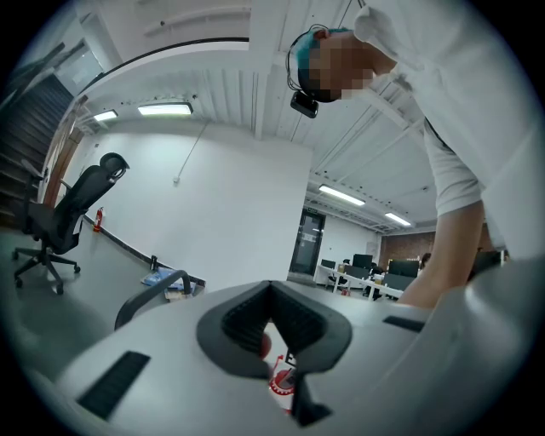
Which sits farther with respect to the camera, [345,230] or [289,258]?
[345,230]

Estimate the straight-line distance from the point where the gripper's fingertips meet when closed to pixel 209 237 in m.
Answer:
1.674

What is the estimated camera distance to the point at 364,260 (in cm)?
247.8

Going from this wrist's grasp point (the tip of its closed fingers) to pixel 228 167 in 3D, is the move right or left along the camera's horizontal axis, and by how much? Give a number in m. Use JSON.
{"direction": "left", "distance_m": 0.633}

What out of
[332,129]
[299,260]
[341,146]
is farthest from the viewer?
[299,260]

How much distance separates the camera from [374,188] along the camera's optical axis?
2.478 meters

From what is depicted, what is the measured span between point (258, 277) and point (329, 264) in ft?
9.327

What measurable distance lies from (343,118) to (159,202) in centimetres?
277.7

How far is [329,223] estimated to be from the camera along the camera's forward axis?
172.58 inches

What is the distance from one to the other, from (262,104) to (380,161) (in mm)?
2055

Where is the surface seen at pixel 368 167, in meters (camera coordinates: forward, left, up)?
(1.962, -1.776, 0.960)

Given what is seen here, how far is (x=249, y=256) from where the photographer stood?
5.262 feet

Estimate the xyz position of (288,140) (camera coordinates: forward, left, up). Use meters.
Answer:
(1.958, -0.270, 1.316)

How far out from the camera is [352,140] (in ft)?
5.203

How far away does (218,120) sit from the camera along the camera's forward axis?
178.9 centimetres

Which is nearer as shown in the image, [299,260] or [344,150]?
[344,150]

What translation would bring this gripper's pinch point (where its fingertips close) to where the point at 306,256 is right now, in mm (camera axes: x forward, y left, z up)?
(4197, -1206, -1260)

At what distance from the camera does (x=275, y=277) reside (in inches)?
63.58

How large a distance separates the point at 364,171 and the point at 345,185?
2.208 ft

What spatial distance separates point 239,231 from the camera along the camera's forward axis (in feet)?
5.350

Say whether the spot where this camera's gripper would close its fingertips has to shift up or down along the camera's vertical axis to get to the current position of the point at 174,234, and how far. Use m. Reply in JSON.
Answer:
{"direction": "down", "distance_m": 0.155}

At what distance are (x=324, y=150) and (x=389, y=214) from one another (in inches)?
96.27

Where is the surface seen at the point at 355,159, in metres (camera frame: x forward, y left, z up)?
(1.928, -1.474, 1.055)

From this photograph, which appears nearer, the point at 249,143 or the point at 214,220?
the point at 214,220

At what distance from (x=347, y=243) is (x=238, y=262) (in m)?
4.279

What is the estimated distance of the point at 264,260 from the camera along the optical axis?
162.6 cm

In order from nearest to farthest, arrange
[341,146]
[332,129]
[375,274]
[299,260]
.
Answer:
1. [332,129]
2. [341,146]
3. [375,274]
4. [299,260]
